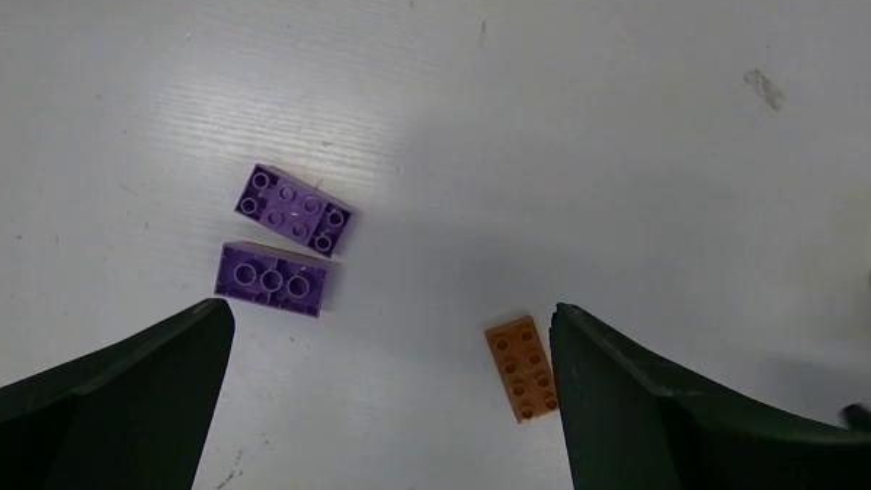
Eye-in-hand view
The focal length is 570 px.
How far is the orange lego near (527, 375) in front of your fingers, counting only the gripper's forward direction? Estimated 3 in.
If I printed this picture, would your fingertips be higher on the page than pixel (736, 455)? Yes.
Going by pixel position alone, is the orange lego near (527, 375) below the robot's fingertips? Yes.
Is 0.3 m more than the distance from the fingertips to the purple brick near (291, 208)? Yes
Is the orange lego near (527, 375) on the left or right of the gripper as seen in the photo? My answer: right.
